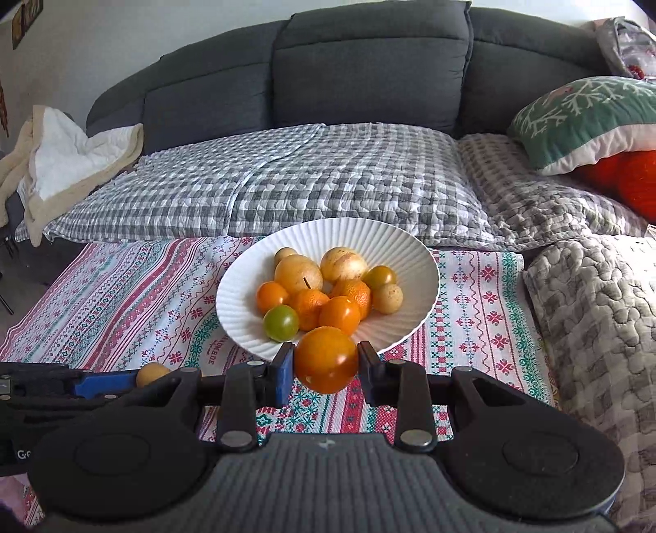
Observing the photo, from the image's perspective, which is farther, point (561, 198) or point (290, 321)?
point (561, 198)

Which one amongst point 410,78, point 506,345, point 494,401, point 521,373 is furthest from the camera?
point 410,78

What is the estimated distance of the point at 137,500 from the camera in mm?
33

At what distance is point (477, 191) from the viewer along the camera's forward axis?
0.449 m

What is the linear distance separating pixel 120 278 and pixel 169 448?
460mm

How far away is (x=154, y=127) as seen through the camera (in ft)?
3.037

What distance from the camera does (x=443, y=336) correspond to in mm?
251

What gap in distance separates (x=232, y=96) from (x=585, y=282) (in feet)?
3.339

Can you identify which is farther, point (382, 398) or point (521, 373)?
point (521, 373)

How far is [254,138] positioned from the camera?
2.455 feet

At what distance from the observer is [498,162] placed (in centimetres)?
47.1

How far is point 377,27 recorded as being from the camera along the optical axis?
61.2 cm

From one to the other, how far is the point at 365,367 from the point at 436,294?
0.504ft

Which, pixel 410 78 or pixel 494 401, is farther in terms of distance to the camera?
pixel 410 78

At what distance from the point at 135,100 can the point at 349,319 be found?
1.331m

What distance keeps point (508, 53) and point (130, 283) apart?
3.238ft

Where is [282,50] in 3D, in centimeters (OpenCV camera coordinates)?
(-13.4, -71.3, 75.2)

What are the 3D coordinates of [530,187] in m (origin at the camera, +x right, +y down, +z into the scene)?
(0.288, -0.129, 0.344)

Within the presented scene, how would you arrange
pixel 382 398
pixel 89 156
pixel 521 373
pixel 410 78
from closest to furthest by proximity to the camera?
pixel 382 398
pixel 521 373
pixel 410 78
pixel 89 156

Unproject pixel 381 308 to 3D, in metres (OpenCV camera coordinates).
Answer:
(0.047, 0.024, 0.250)

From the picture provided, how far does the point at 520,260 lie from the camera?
0.276 metres

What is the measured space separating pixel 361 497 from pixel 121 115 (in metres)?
1.482

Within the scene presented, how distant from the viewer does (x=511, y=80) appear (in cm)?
55.1
